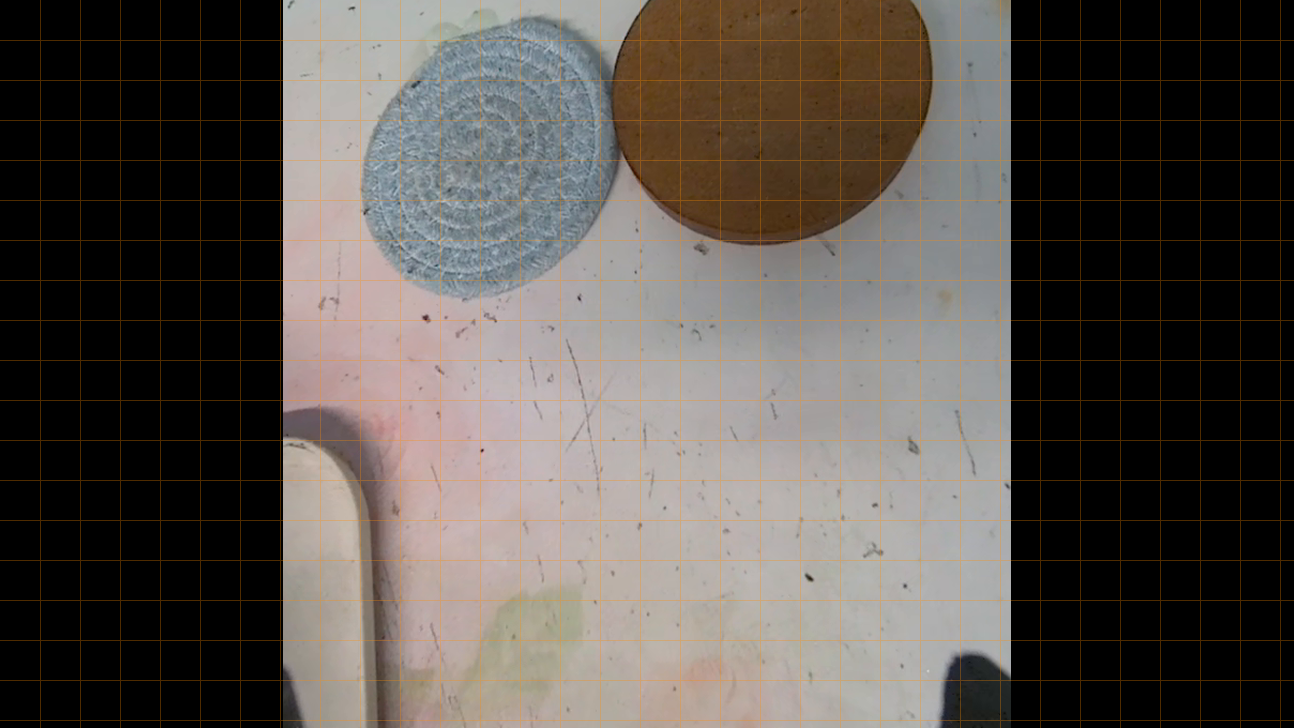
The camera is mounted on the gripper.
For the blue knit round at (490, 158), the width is 0.113 m.
